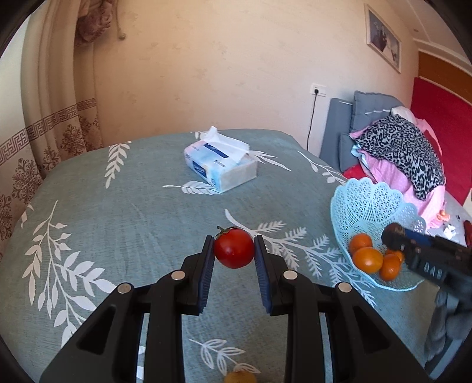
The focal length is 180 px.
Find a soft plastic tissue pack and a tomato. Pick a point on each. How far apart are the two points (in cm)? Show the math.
Soft plastic tissue pack: pixel (221, 165), depth ≈ 30.6 cm
Tomato: pixel (234, 248), depth ≈ 10.8 cm
Gap across the image ≈ 8.6 cm
Depth gap = 30.6 − 10.8 = 19.8 cm
Straight-line distance = √(gap across the image² + depth gap²) = √(8.6² + 19.8²) = 21.6 cm
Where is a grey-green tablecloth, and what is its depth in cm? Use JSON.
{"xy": [132, 212], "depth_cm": 26.3}
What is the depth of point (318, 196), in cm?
33.1
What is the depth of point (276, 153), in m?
0.464
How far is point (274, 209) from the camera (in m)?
0.295
